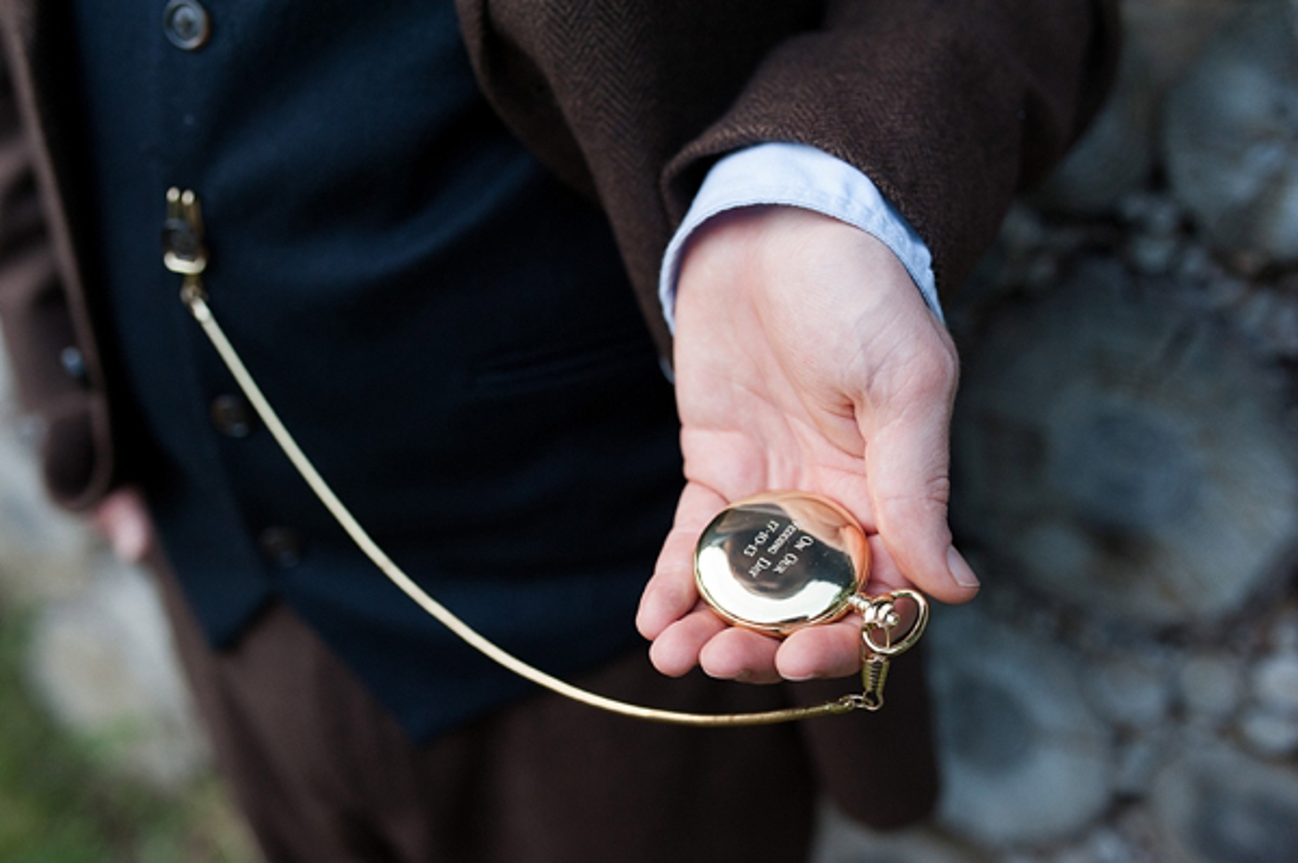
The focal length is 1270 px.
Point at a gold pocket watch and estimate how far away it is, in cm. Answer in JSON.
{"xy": [803, 576], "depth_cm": 34.1}
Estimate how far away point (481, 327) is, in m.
0.41
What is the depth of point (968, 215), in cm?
34.1
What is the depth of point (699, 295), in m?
0.35
